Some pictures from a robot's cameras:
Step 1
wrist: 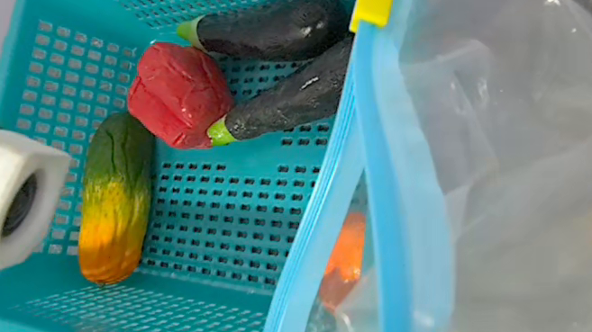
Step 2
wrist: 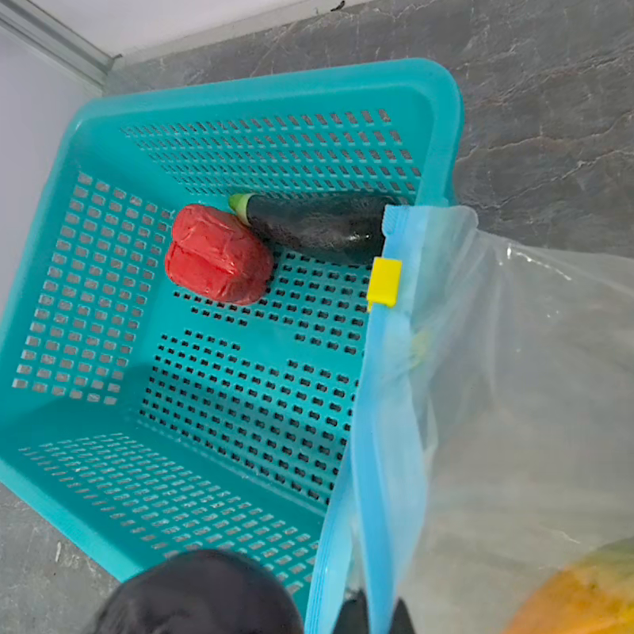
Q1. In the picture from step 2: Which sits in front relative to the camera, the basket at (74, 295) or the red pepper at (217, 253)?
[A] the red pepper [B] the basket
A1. [A]

